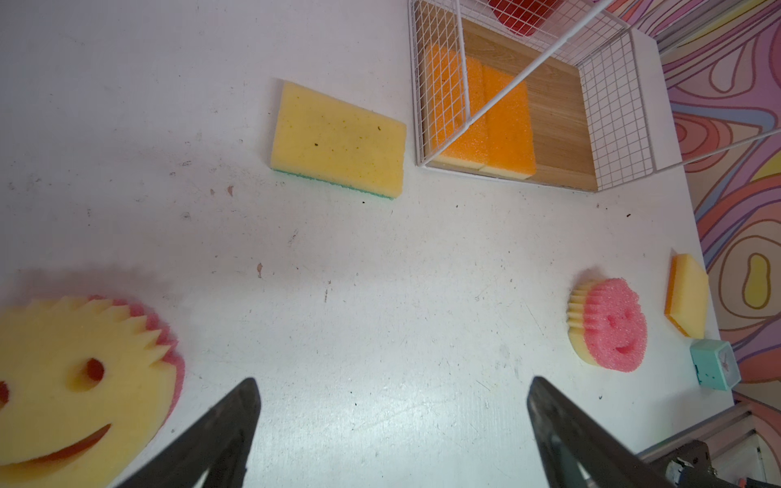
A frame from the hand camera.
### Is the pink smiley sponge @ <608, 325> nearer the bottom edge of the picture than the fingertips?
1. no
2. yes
1

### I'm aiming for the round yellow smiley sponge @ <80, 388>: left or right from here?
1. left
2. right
1

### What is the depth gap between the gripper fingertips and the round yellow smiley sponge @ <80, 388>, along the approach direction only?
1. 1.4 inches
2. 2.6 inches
1

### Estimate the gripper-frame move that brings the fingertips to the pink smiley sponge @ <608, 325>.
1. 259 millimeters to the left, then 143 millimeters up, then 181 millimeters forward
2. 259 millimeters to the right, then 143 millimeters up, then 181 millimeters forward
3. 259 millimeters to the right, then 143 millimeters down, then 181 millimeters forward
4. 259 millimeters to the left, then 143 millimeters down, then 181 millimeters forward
3

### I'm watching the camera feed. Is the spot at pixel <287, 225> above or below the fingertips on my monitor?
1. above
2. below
1

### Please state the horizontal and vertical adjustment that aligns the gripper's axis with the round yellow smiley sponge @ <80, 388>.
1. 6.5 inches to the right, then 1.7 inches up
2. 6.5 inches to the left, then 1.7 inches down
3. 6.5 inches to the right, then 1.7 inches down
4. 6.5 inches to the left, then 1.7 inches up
2

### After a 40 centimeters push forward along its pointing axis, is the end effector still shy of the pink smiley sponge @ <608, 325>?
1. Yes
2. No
2

